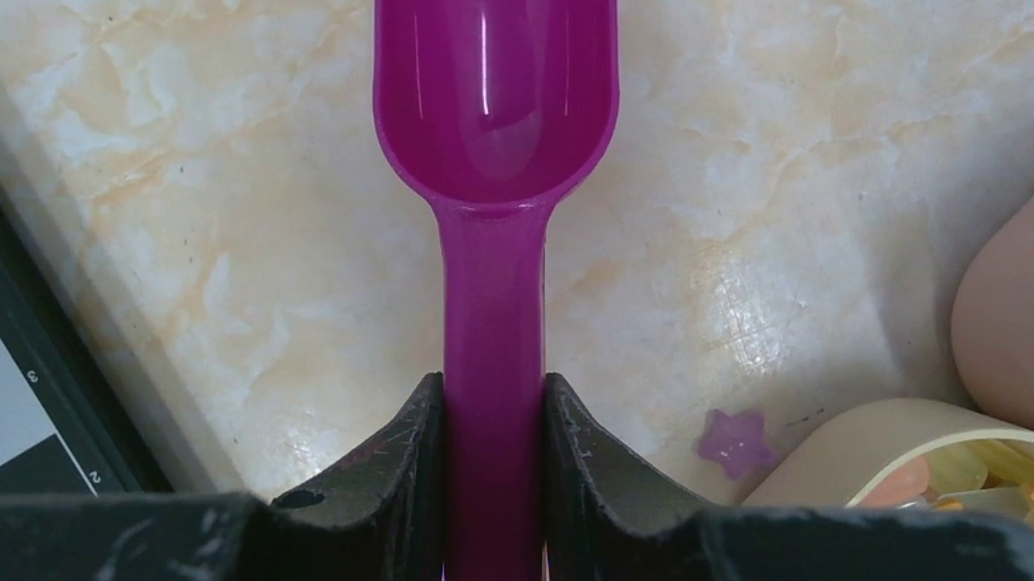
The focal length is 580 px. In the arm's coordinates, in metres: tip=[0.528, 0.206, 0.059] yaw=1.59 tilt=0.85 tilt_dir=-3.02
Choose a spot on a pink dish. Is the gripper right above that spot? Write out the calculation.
Pink dish: at (1014, 315)
Where the gripper would land: (500, 385)
Error right in the image ≈ 0.127 m
Error up in the image ≈ 0.019 m
Image right, in the arm's axes = (cos(yaw), sin(yaw)) = (cos(1.59), sin(1.59)) = (-0.019, 1.000)
Image up, in the arm's axes = (-sin(yaw), cos(yaw)) = (-1.000, -0.019)
Move = error right * image right + error up * image up = 0.127 * (-0.019, 1.000) + 0.019 * (-1.000, -0.019) = (-0.021, 0.127) m
Target = tip + move = (0.528, 0.206) + (-0.021, 0.127) = (0.507, 0.333) m
Distance to move = sqrt((-0.021)^2 + 0.127^2) = 0.129 m
Lined up (within 0.02 m)? 0.129 >= 0.02, so no
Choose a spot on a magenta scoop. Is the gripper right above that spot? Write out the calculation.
Magenta scoop: at (493, 102)
Where the gripper would land: (500, 385)
Error right in the image ≈ -0.001 m
Error up in the image ≈ 0.070 m
Image right, in the arm's axes = (cos(yaw), sin(yaw)) = (cos(1.59), sin(1.59)) = (-0.019, 1.000)
Image up, in the arm's axes = (-sin(yaw), cos(yaw)) = (-1.000, -0.019)
Move = error right * image right + error up * image up = -0.001 * (-0.019, 1.000) + 0.070 * (-1.000, -0.019) = (-0.070, -0.002) m
Target = tip + move = (0.528, 0.206) + (-0.070, -0.002) = (0.458, 0.204) m
Distance to move = sqrt((-0.070)^2 + (-0.002)^2) = 0.070 m
Lined up (within 0.02 m)? 0.070 >= 0.02, so no
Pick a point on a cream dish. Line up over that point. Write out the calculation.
Cream dish: at (855, 443)
Where the gripper would land: (500, 385)
Error right in the image ≈ 0.092 m
Error up in the image ≈ -0.015 m
Image right, in the arm's axes = (cos(yaw), sin(yaw)) = (cos(1.59), sin(1.59)) = (-0.019, 1.000)
Image up, in the arm's axes = (-sin(yaw), cos(yaw)) = (-1.000, -0.019)
Move = error right * image right + error up * image up = 0.092 * (-0.019, 1.000) + (-0.015) * (-1.000, -0.019) = (0.013, 0.092) m
Target = tip + move = (0.528, 0.206) + (0.013, 0.092) = (0.541, 0.298) m
Distance to move = sqrt(0.013^2 + 0.092^2) = 0.093 m
Lined up before moving (within 0.02 m)? 0.093 >= 0.02, so no
